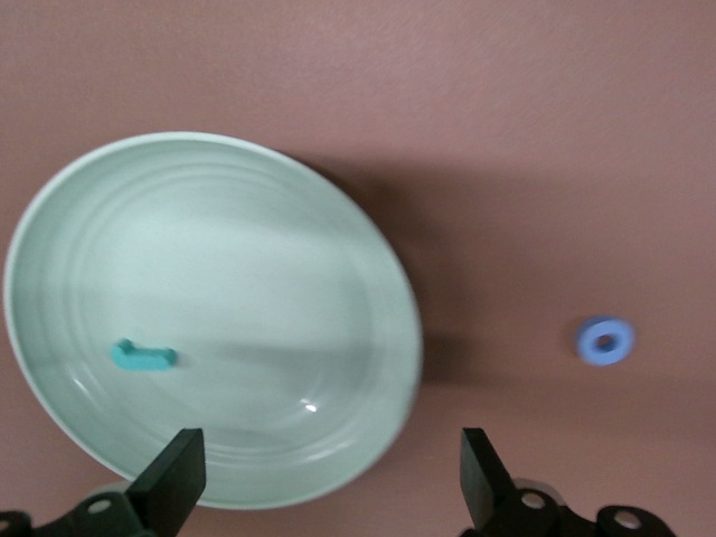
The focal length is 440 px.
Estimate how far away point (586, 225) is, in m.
0.201
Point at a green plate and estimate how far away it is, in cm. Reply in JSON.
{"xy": [336, 257], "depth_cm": 20.9}
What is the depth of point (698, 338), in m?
0.217
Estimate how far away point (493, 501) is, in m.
0.113
